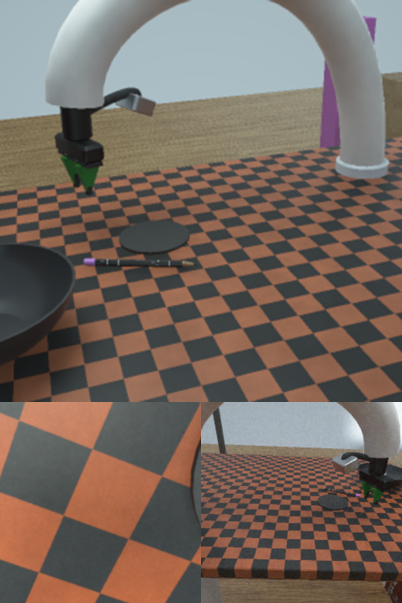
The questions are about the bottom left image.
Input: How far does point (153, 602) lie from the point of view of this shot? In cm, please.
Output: About 18.4cm
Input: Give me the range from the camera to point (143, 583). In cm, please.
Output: About 17.9cm
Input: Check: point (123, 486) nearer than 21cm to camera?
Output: Yes
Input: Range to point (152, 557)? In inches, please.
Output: About 6.9in
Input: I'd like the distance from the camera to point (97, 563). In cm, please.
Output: About 17.3cm
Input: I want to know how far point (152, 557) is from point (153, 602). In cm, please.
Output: About 2.5cm
